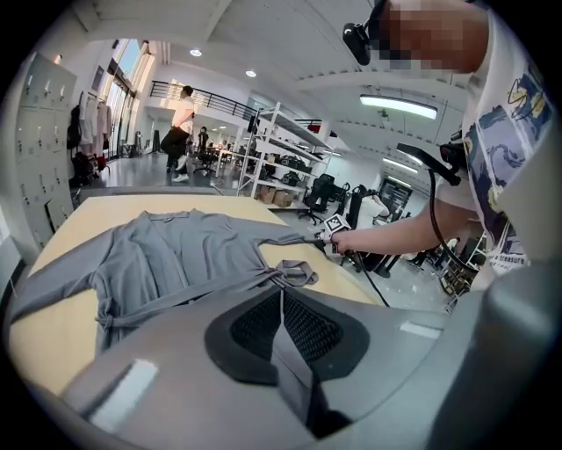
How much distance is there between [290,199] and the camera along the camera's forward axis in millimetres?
2951

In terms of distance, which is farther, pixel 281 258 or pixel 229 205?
pixel 229 205

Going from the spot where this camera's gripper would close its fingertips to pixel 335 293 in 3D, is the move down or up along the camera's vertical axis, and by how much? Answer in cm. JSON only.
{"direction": "down", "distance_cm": 16.0}

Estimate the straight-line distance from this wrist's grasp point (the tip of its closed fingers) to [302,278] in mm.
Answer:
280

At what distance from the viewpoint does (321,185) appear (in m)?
2.593

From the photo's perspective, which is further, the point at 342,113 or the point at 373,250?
the point at 342,113

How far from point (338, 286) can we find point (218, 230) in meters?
0.450

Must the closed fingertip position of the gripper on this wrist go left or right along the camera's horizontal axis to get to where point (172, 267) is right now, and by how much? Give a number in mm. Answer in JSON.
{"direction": "left", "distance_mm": 252}

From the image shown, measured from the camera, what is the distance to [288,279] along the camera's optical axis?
13.59 inches

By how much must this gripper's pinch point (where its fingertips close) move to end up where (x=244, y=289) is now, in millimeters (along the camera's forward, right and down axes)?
(159, -82, 93)

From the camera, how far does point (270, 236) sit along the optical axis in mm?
514

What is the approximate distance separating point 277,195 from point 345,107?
269.8 centimetres

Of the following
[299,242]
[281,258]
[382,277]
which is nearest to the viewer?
[281,258]

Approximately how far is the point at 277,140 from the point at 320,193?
138.9 cm

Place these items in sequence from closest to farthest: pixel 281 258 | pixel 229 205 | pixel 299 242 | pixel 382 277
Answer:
1. pixel 281 258
2. pixel 299 242
3. pixel 229 205
4. pixel 382 277

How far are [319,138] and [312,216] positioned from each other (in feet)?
6.018

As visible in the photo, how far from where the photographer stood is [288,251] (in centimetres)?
47.9

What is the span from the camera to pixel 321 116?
9.646 ft

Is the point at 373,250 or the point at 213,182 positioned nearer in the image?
the point at 373,250

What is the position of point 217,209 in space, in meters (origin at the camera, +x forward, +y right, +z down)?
(0.600, -0.292, -0.065)

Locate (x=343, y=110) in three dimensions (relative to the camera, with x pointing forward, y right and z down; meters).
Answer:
(2.454, 1.600, -2.766)

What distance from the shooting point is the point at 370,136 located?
3147mm

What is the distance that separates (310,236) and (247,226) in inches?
10.73

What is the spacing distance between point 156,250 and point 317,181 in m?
2.809

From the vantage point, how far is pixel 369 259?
1.760 meters

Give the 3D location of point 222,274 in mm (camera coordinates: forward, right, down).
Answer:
(287, -131, 121)

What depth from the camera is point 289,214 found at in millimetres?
3123
